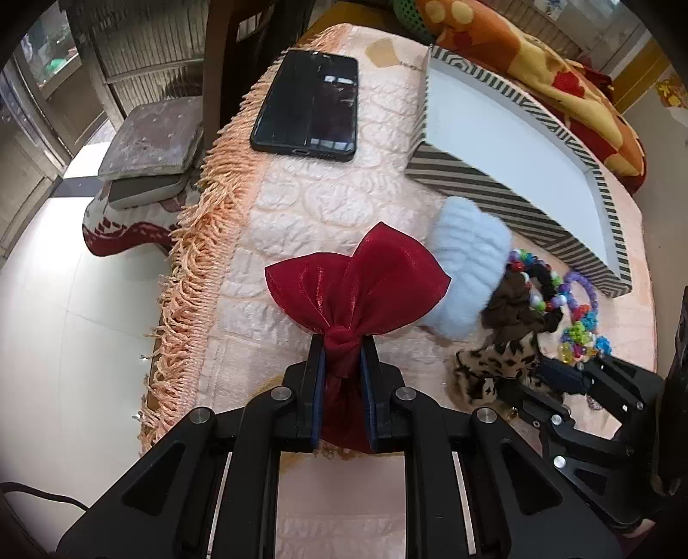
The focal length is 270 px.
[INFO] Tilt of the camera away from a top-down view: 19 deg
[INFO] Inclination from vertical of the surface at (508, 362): 29 deg
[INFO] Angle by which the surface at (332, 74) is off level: 2 deg
